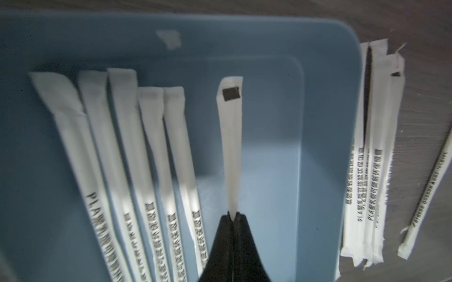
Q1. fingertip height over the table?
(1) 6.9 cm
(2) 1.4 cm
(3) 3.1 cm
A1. 3

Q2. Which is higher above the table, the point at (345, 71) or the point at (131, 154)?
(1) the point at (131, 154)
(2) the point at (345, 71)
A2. 2

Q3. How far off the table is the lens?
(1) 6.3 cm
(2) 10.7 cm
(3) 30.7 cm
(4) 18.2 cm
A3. 2

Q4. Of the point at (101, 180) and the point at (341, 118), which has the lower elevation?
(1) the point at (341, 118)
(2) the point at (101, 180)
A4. 2

